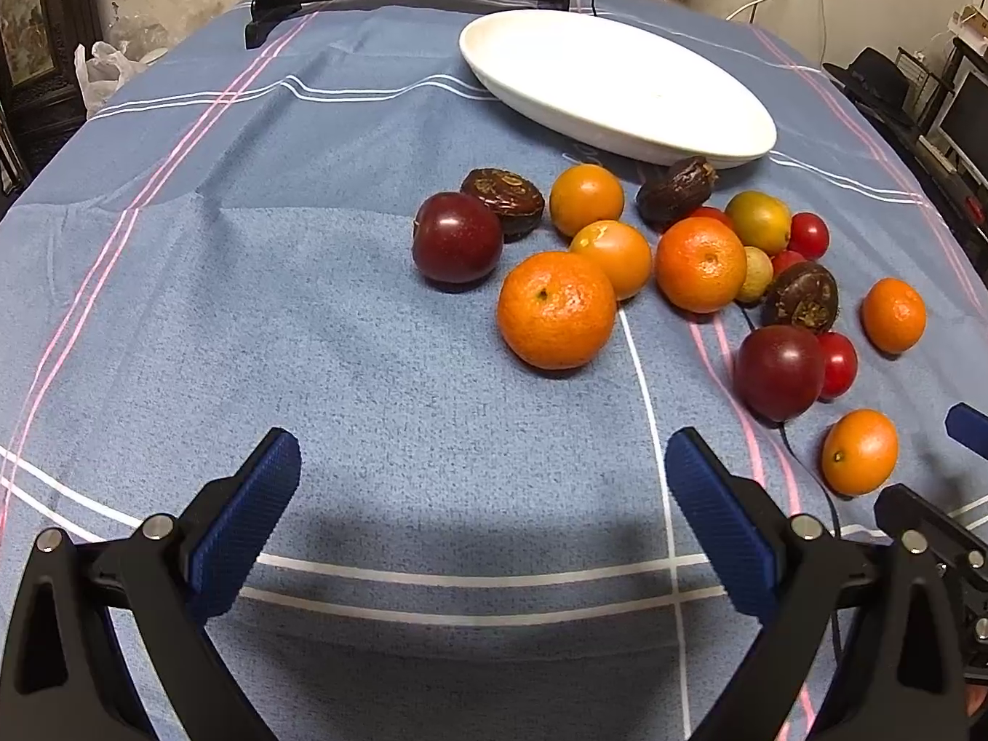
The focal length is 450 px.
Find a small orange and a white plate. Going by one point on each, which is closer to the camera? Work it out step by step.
Small orange: at (554, 307), depth ≈ 15.0 cm
White plate: at (623, 90), depth ≈ 32.6 cm
Comparison: 15.0 < 32.6
Closer to the camera: small orange
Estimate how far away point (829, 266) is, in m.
0.226
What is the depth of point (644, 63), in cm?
36.0
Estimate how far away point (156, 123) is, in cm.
27.1
